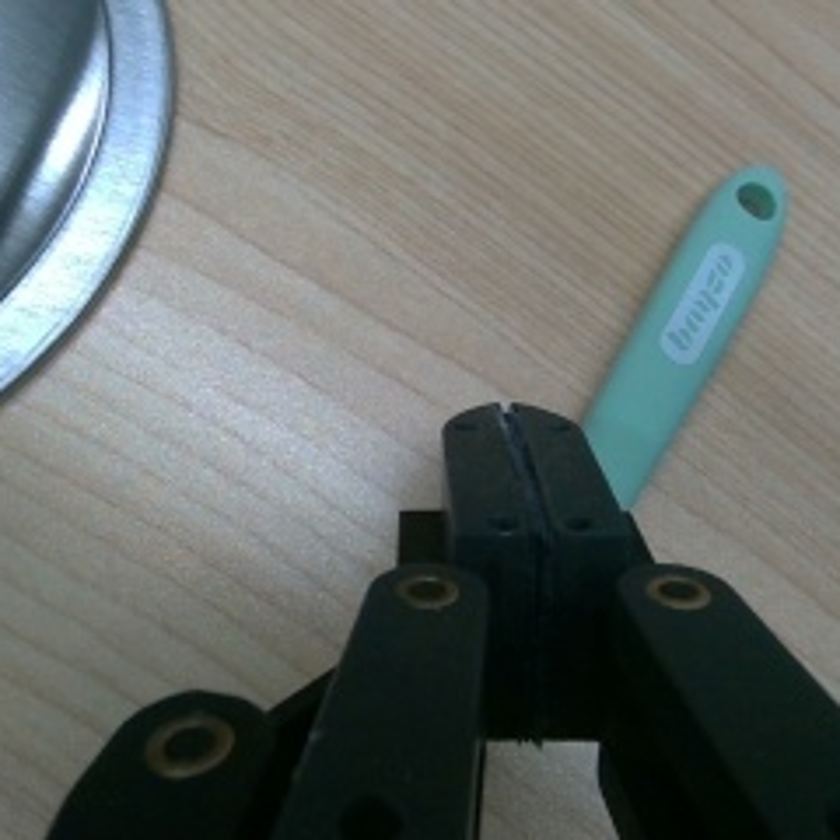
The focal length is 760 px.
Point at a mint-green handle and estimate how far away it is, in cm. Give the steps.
Position in the image: (687, 330)
Endpoints: (646, 309), (723, 351)
Span in pixels = sqrt((723 - 646)^2 + (351 - 309)^2) = 88 px
Real span ≈ 1.4 cm
Depth = focal length * real span / span in pixels = 760 * 1.4 / 88 = 12.1 cm
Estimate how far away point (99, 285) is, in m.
0.12
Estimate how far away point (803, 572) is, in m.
0.12
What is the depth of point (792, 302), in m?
0.14
